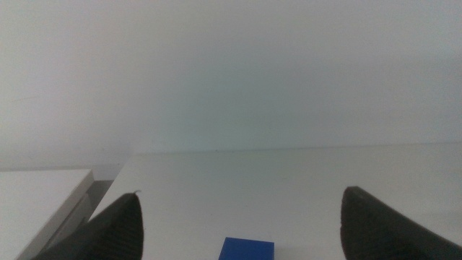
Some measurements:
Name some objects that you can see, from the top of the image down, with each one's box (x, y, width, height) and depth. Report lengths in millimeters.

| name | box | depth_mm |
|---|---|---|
| white cabinet | [93, 143, 369, 117] | 481 |
| white cabinet | [0, 170, 94, 90] | 498 |

